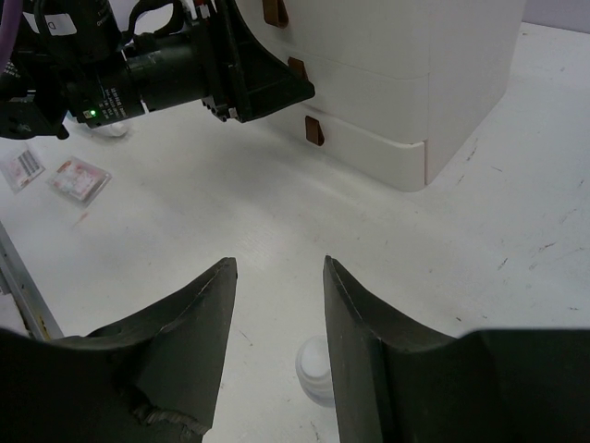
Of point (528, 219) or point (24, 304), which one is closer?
point (528, 219)

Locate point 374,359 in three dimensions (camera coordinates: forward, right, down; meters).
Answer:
(0.059, 0.013, 0.023)

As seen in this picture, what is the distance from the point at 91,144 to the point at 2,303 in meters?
0.292

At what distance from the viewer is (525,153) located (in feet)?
1.275

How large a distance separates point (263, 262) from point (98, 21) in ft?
0.879

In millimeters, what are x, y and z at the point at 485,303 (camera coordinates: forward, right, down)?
(324, 173, 75)

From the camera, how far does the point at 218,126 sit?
1.845 feet

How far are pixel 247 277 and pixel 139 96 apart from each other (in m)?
0.216

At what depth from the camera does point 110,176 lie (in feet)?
1.900

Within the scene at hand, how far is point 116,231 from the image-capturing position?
0.512m

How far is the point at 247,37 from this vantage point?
0.973 ft

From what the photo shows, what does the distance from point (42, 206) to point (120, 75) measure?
433 millimetres

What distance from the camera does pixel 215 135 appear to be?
0.558 m

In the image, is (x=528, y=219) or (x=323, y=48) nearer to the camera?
(x=323, y=48)

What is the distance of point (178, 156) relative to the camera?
1.819ft

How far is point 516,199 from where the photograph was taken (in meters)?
0.365

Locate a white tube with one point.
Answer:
(315, 369)

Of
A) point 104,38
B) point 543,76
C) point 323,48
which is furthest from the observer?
point 543,76
